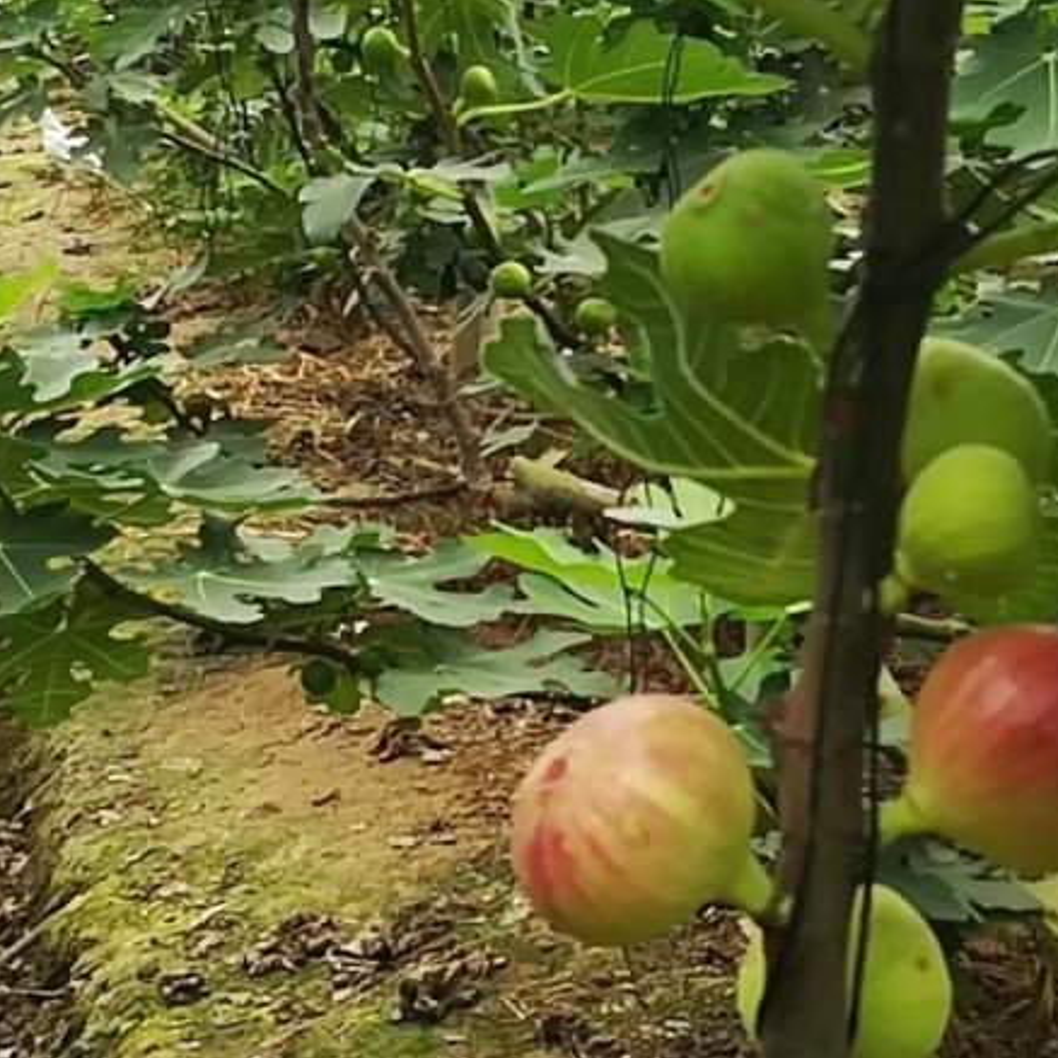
Of the surface at <909, 189> and the surface at <769, 411>, the one sitting further away is the surface at <769, 411>.
The vector from the unripe fig at <636, 820> to the surface at <909, 189> has a length of 14 cm.
The camera's distance to the green fig fruit at <887, 989> comes out to 64 cm.
A straight line from the green fig fruit at <887, 989> to the surface at <960, 508> would be 10 cm long.
The z-distance from the camera to the unripe fig at <636, 820> is 63 cm.
The distance from the camera to the surface at <960, 508> is 61 cm.
